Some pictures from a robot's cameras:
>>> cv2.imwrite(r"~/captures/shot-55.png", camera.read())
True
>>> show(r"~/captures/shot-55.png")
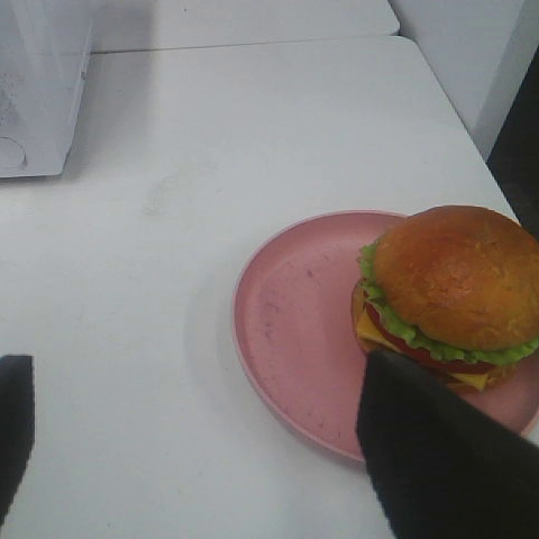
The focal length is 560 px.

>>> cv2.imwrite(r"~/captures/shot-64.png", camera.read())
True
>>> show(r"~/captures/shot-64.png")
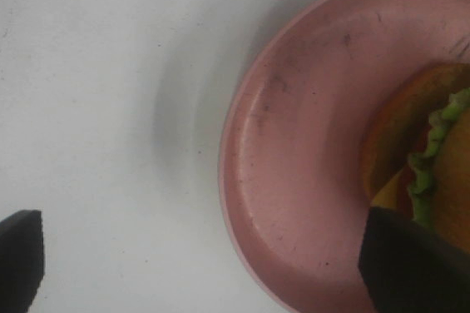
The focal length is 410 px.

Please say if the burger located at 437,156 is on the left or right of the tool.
right
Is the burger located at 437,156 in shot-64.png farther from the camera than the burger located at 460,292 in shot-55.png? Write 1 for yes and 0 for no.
0
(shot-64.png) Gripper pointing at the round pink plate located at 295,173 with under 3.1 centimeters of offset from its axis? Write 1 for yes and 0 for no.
0
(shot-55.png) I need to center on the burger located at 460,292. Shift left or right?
right
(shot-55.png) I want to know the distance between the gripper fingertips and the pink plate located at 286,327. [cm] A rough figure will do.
31 centimeters
